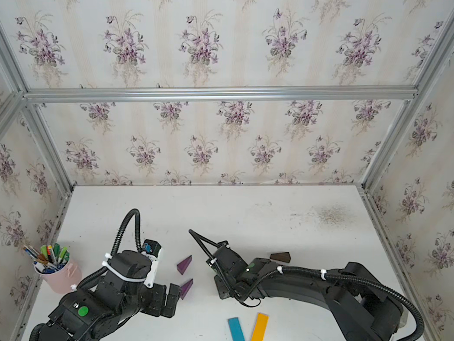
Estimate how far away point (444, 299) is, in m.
0.911
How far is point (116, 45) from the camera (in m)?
0.880
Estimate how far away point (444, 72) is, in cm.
89.8
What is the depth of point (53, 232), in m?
1.136
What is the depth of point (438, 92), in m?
0.919
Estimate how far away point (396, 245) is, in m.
1.116
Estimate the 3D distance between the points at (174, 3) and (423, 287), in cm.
109.8
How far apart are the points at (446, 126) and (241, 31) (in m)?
0.631
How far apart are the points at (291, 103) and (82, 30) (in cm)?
64.8
